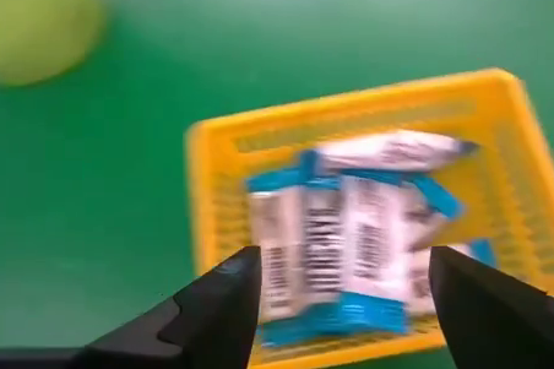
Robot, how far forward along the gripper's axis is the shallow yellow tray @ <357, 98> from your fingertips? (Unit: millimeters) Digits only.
93
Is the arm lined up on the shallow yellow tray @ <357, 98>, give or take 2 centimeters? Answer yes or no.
No.
